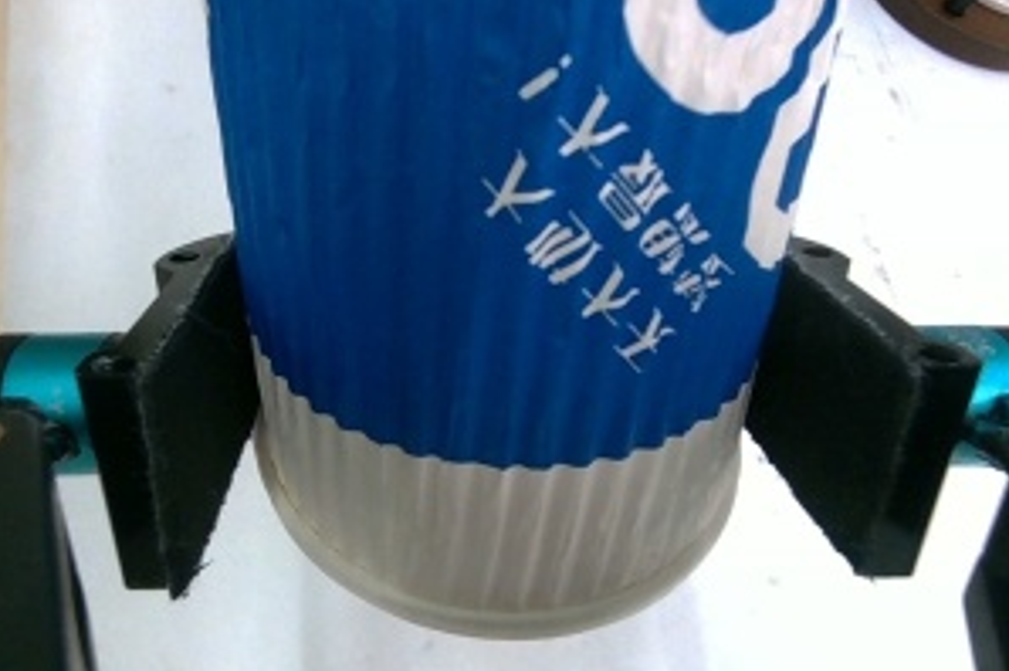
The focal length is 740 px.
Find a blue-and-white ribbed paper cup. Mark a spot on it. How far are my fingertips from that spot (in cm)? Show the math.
Where the fingertips would meet: pixel (491, 364), depth ~ 11.2 cm
Blue-and-white ribbed paper cup: pixel (519, 86), depth ~ 5.8 cm
Forward = object depth - fingertip depth = 5.8 - 11.2 = -5.4 cm
Right of the fingertips ~ -0.2 cm
Down from the fingertips ~ -2.5 cm
Straight-line distance = sqrt(forward**2 + right**2 + down**2) = sqrt((-5.4)**2 + (-0.2)**2 + (-2.5)**2) = 6.0 cm
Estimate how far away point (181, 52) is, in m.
0.223
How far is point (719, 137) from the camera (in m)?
0.063
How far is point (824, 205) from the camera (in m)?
0.242
